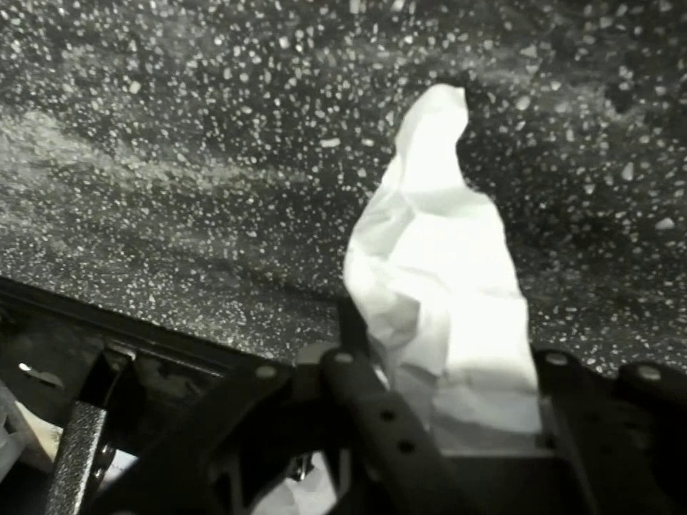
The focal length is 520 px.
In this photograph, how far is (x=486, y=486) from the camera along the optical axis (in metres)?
0.088

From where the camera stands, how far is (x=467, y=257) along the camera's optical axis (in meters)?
0.129

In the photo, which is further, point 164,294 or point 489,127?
point 164,294

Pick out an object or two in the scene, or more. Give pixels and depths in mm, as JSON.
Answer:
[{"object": "crumpled white paper scrap", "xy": [449, 265], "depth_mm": 128}, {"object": "speckled table", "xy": [184, 143], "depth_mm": 194}]

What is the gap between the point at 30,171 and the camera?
23.0 cm

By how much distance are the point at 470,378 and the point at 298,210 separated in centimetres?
10.0

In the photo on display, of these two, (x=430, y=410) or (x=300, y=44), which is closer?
(x=430, y=410)

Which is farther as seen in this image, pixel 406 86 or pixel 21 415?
pixel 21 415

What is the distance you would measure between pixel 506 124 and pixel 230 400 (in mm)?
108

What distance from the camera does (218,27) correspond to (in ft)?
0.525

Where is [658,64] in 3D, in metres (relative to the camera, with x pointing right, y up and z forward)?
(0.077, 0.048, 0.133)

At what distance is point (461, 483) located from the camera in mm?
80

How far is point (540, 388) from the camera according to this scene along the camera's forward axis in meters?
0.112

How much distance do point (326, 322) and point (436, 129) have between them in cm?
11.8

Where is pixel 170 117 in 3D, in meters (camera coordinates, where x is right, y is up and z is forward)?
(-0.063, 0.051, 0.188)

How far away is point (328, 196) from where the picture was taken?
18.9 centimetres

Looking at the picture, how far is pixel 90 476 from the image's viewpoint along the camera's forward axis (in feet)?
0.836

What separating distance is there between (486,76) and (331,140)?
0.172 ft
